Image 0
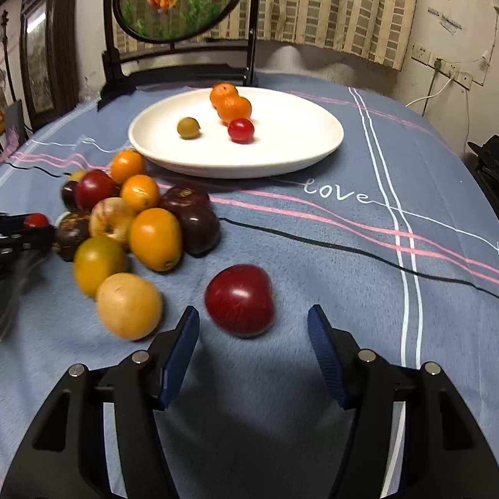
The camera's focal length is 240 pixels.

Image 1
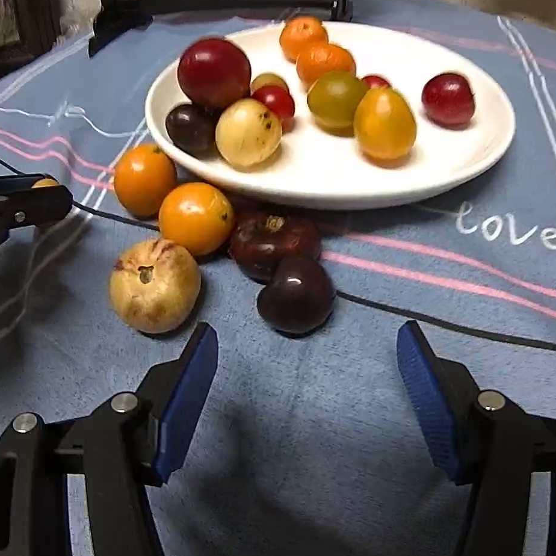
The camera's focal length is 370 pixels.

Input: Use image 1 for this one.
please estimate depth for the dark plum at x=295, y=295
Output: Approximately 13.5 centimetres.
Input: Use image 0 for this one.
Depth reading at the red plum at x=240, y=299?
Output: Approximately 11.1 centimetres.
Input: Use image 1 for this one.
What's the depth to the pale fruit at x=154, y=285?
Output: Approximately 13.6 centimetres.
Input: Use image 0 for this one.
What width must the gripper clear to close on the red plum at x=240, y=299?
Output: Approximately 3.5 centimetres.
